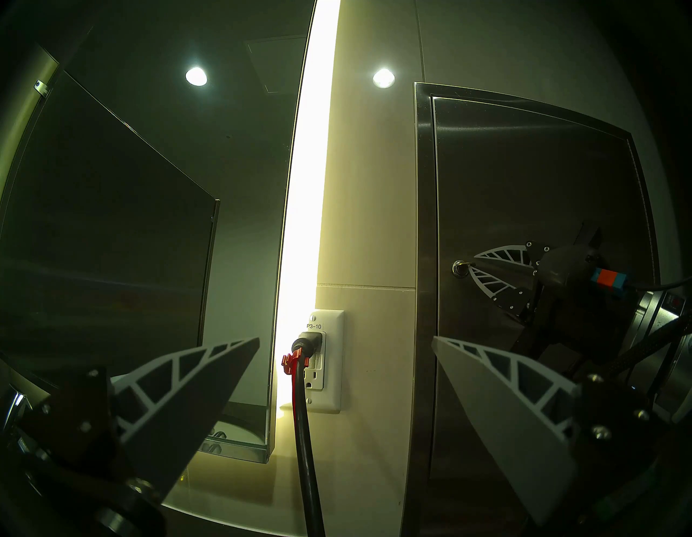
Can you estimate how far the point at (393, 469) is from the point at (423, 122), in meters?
0.451 meters
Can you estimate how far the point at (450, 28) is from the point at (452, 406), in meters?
0.594 meters
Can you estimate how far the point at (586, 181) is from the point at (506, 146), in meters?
0.139 meters
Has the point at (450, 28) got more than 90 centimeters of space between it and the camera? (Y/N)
N
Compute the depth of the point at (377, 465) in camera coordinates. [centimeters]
29.0 centimeters
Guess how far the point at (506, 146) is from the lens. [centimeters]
34.1 centimeters
